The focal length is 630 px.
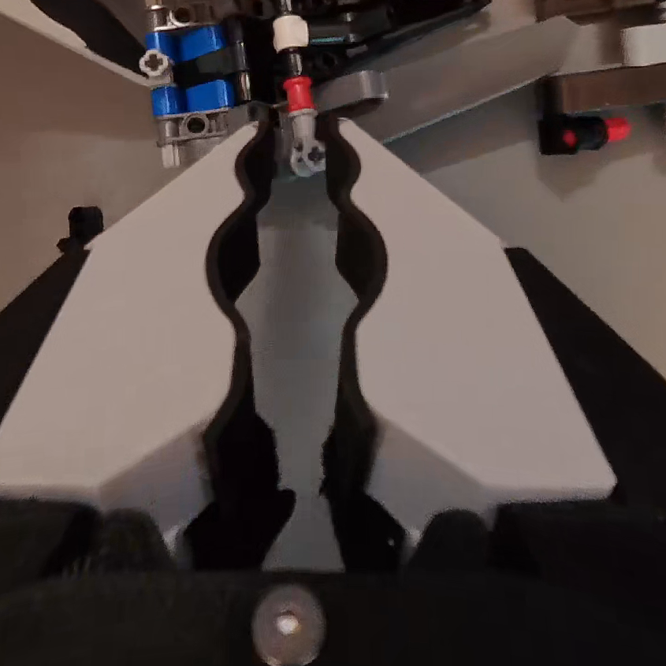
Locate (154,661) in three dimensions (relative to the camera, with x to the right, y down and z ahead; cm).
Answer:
(-1.4, 2.3, 5.4)

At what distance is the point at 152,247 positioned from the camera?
92 mm

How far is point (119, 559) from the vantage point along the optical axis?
62mm

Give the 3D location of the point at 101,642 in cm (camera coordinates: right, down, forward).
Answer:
(-1.8, 2.2, 5.4)

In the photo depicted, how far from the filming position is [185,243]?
93 millimetres

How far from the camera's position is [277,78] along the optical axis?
0.149 m

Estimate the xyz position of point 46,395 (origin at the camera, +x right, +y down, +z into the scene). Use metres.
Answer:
(-0.033, 0.006, 0.074)

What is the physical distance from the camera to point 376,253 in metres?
0.095

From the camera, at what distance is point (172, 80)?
15.6cm

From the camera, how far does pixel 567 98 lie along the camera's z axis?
0.421ft

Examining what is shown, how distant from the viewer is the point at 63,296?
0.085 metres

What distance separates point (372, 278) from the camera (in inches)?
3.87
